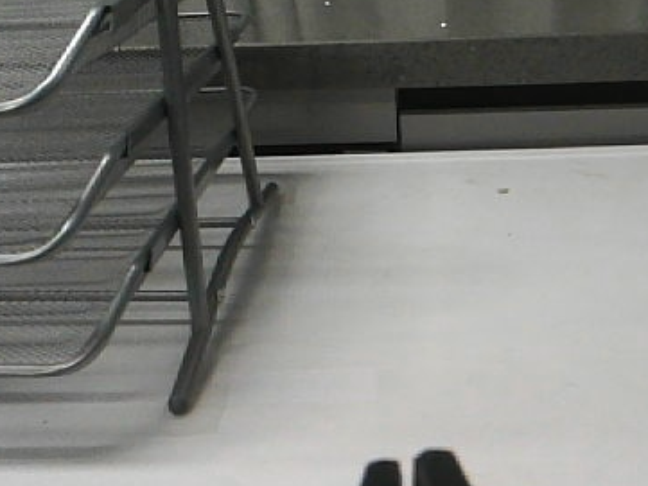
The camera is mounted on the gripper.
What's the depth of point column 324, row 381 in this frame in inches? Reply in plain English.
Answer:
The depth of point column 324, row 381 is 18.1 inches.
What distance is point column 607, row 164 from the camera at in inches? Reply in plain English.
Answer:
The camera is separated from point column 607, row 164 by 27.2 inches.
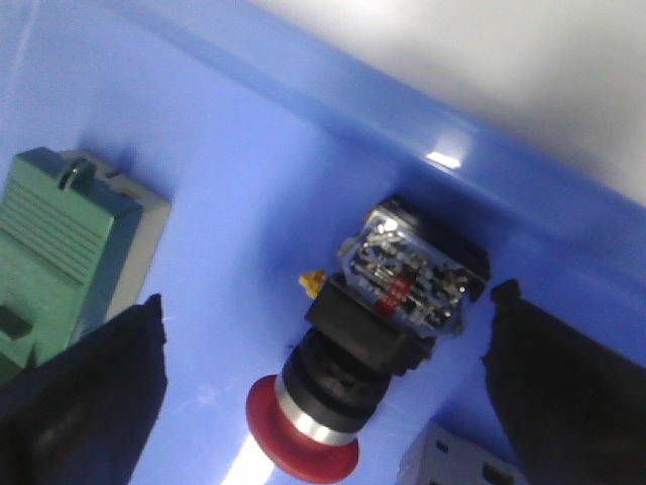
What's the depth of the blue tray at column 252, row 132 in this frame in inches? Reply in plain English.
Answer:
The depth of the blue tray at column 252, row 132 is 6.4 inches.
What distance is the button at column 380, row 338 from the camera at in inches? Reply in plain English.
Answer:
The camera is separated from the button at column 380, row 338 by 5.0 inches.
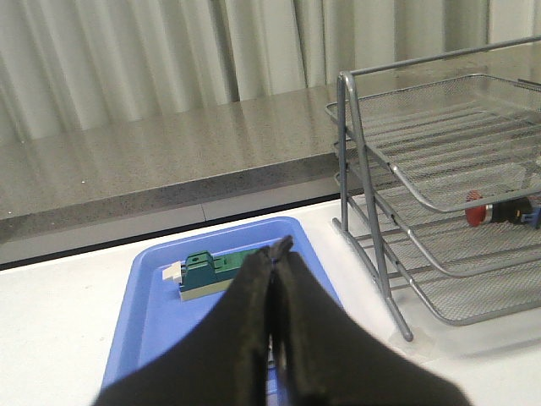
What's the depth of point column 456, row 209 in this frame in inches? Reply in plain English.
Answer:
The depth of point column 456, row 209 is 14.3 inches.
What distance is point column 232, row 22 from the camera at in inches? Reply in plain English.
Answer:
The camera is separated from point column 232, row 22 by 46.6 inches.
